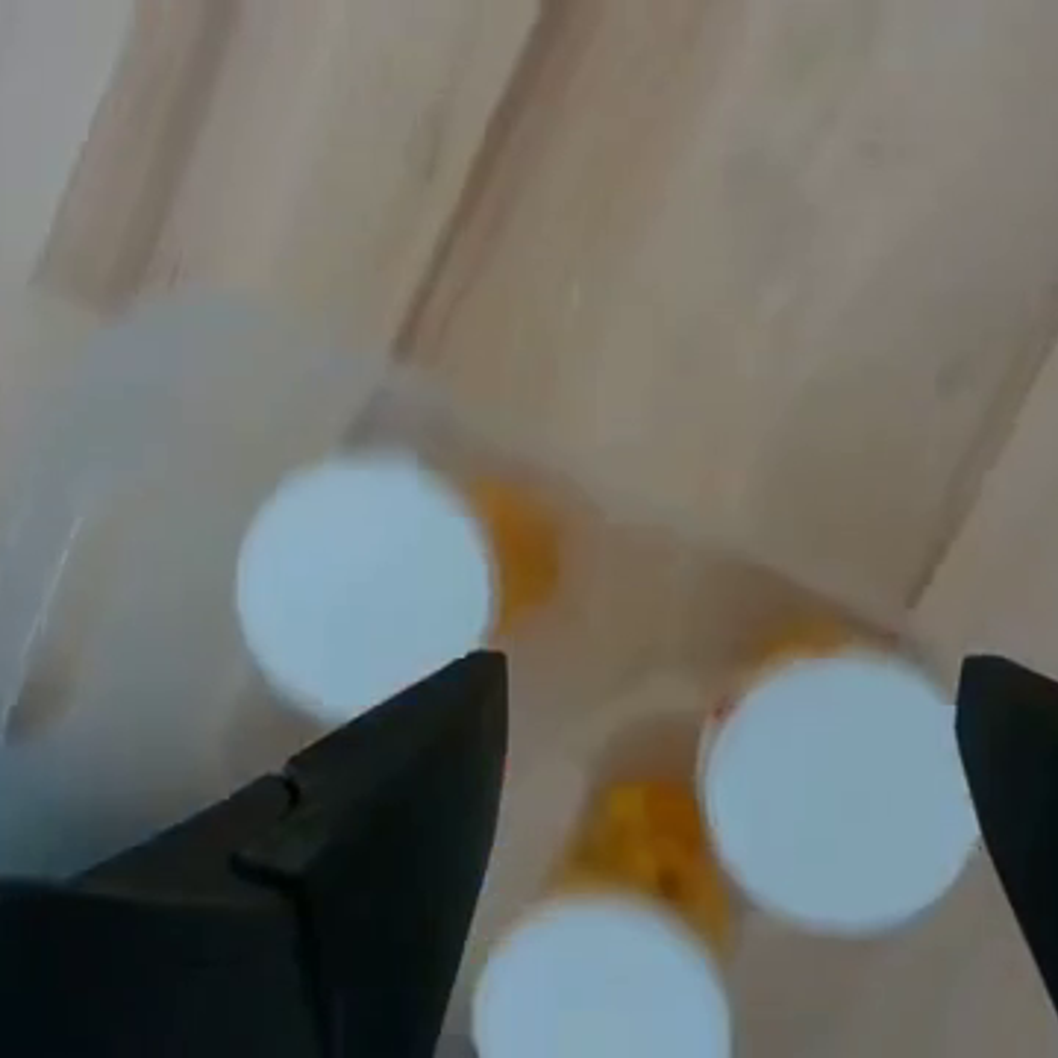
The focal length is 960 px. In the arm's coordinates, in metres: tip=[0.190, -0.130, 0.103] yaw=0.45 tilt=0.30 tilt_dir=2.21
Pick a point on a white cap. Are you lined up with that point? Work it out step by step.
White cap: at (839, 803)
Spot straight below the gripper: (734, 594)
Offset right in the image ≈ 0.016 m
Offset up in the image ≈ -0.027 m
Image right, in the arm's axes = (cos(yaw), sin(yaw)) = (cos(0.45), sin(0.45)) = (0.900, 0.435)
Image up, in the arm's axes = (-sin(yaw), cos(yaw)) = (-0.435, 0.900)
Move = offset right * image right + offset up * image up = 0.016 * (0.900, 0.435) + (-0.027) * (-0.435, 0.900) = (0.026, -0.017) m
New position = tip + move = (0.190, -0.130) + (0.026, -0.017) = (0.216, -0.147) m
Distance to move = sqrt(0.026^2 + (-0.017)^2) = 0.031 m
Lined up (within 0.02 m)? 0.031 >= 0.02, so no
